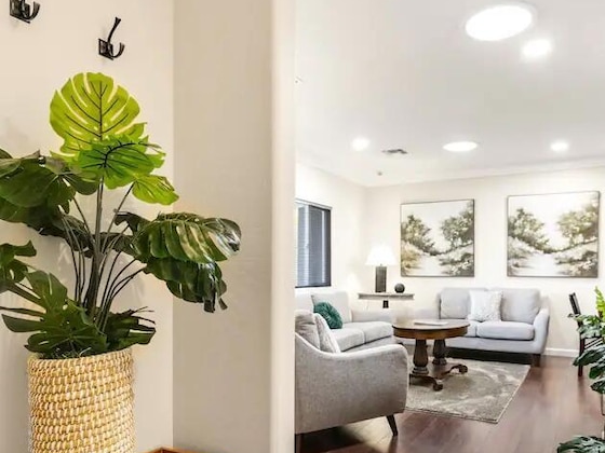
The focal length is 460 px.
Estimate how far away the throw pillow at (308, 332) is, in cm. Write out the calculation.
Edge pixels: (306, 311), (314, 346)
Actual size ≈ 23.9 cm
Size in pixels = √((314 - 306)² + (346 - 311)²) = 36 px
Depth = focal length · actual size / size in pixels = 460 · 23.9 / 36 = 305.4 cm
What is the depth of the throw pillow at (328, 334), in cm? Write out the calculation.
Edge pixels: (315, 313), (332, 354)
Actual size ≈ 31.2 cm
Size in pixels = √((332 - 315)² + (354 - 313)²) = 44 px
Depth = focal length · actual size / size in pixels = 460 · 31.2 / 44 = 326.2 cm
